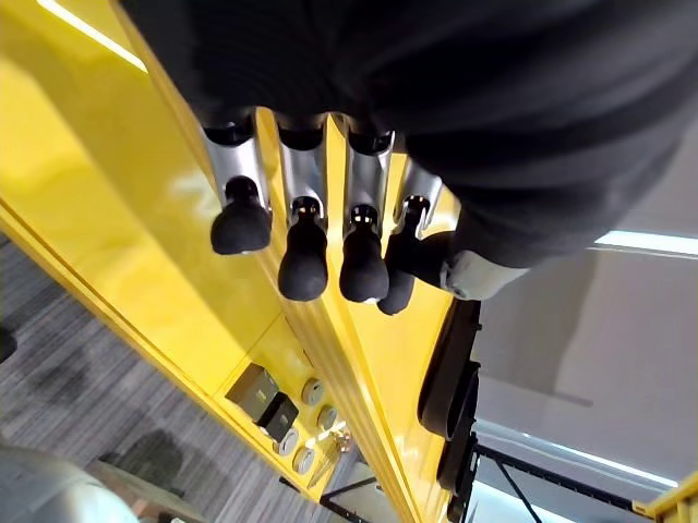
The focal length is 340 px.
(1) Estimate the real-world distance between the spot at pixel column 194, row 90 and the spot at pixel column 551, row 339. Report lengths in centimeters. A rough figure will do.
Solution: 138
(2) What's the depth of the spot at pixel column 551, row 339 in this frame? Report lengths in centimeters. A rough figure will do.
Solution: 122
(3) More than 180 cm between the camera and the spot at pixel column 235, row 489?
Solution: nope
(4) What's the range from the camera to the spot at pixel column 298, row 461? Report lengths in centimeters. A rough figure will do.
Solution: 105
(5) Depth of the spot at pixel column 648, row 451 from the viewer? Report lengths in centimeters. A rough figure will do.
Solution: 129
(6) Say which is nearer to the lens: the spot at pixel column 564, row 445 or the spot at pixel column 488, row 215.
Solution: spot at pixel column 488, row 215
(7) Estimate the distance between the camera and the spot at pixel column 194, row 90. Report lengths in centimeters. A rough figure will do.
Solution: 8
